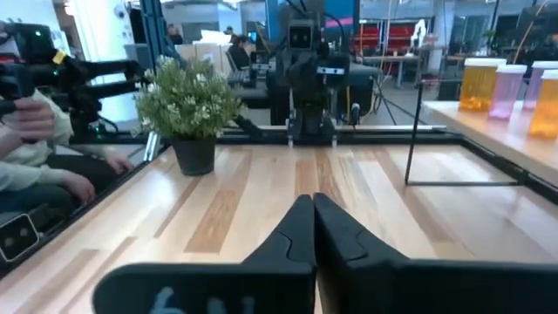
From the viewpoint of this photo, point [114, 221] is 0.41 m away.
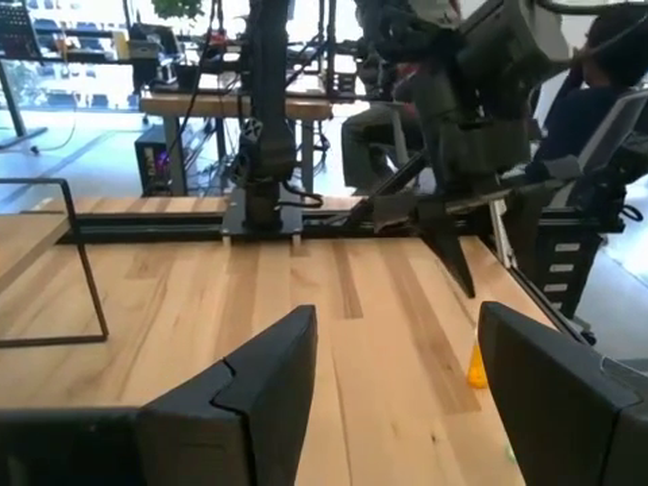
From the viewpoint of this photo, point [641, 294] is 2.26 m away.
